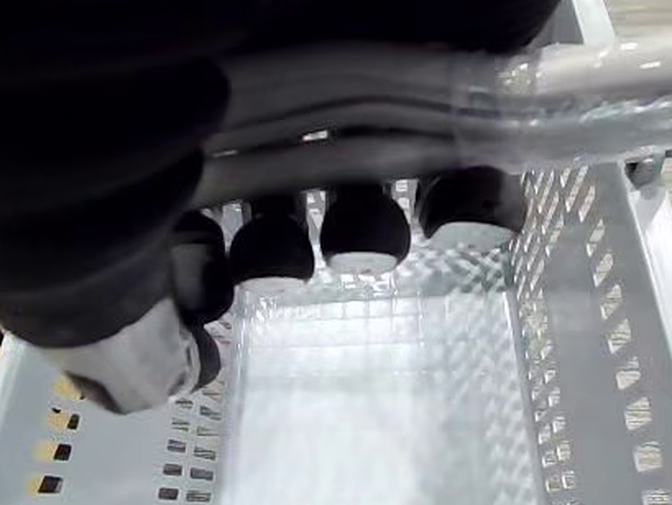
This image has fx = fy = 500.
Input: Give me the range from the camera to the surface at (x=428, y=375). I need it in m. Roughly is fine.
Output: Depth: 0.36 m.
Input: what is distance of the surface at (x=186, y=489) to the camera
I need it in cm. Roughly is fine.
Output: Depth: 29 cm.
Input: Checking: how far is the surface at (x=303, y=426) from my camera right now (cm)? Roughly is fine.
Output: About 35 cm from the camera.
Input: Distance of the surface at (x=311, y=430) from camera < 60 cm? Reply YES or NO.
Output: YES
